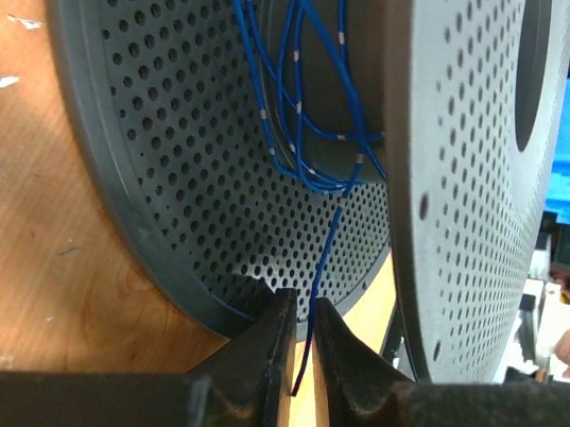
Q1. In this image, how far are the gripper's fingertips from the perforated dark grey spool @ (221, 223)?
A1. About 42 mm from the perforated dark grey spool @ (221, 223).

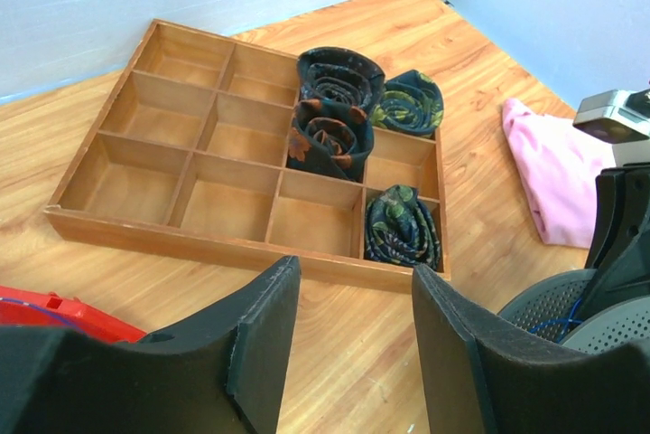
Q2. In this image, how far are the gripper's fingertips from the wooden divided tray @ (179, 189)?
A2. About 250 mm from the wooden divided tray @ (179, 189).

